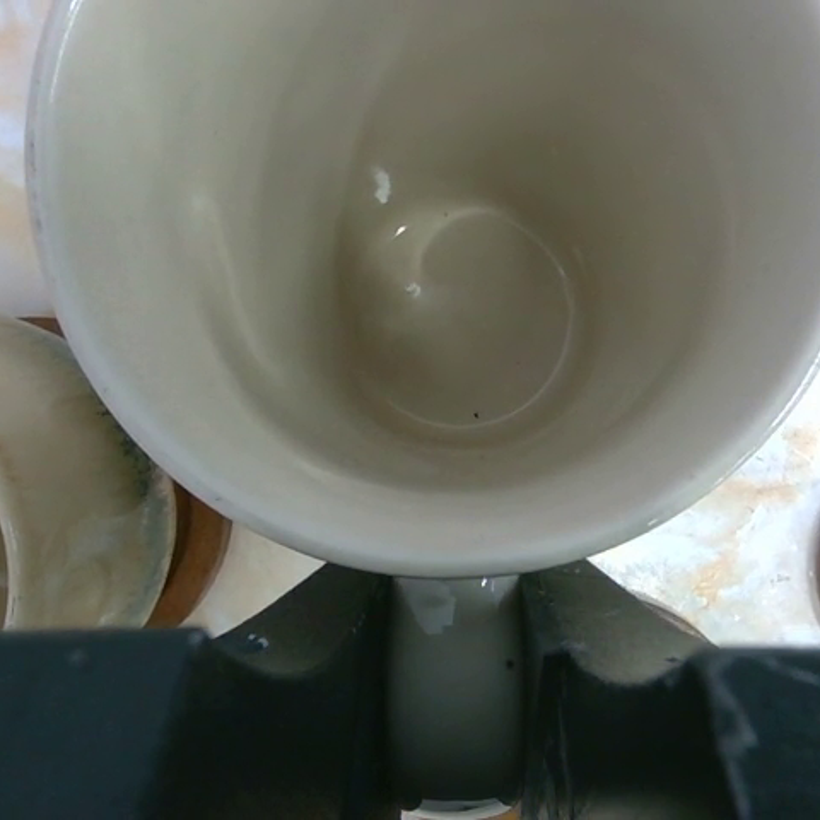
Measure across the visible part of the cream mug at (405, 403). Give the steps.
Real size ≈ 7.8 cm
Opposite edges: (106, 403), (790, 403)
Size in pixels = 790 - 106 = 684 px
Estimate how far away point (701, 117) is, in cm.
10.7
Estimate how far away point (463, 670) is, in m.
0.10
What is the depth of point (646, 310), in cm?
13.2
